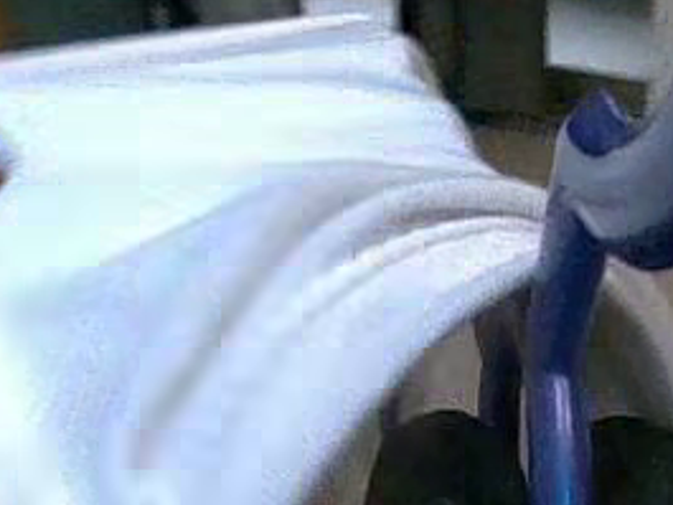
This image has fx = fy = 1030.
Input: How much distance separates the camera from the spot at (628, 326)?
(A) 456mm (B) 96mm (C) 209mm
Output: (B)
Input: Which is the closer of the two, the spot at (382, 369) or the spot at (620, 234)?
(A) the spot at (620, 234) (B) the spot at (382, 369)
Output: (A)
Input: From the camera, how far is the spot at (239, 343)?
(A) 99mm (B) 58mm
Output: (A)
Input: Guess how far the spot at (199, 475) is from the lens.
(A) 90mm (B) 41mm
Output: (A)
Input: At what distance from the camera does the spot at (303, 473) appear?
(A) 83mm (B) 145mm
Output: (A)
